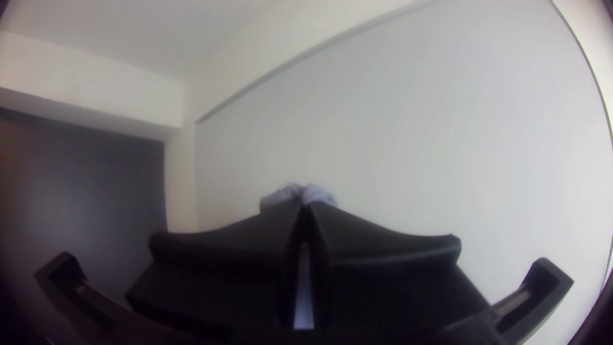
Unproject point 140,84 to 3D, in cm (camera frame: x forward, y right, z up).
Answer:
(111.6, -112.2, 41.6)

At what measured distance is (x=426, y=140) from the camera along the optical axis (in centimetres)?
51.4

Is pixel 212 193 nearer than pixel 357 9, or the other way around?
pixel 357 9

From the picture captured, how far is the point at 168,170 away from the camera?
139.0 cm

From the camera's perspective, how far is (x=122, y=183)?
1127 millimetres

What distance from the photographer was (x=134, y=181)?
1214mm

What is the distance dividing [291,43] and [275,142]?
408mm

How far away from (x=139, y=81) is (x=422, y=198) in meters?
1.66

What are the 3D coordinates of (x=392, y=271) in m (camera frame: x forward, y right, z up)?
(0.036, 0.017, -0.025)

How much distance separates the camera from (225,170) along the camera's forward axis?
960 mm

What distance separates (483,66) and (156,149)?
1.95 metres

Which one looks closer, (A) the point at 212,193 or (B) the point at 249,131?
(B) the point at 249,131

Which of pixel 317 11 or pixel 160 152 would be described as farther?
pixel 160 152

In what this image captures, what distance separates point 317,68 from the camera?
29.02 inches

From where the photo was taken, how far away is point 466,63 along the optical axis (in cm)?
46.1

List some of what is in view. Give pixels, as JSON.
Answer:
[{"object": "t-shirt", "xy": [290, 193]}]

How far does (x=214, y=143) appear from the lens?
40.70 inches

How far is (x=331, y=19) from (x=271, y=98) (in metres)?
0.39
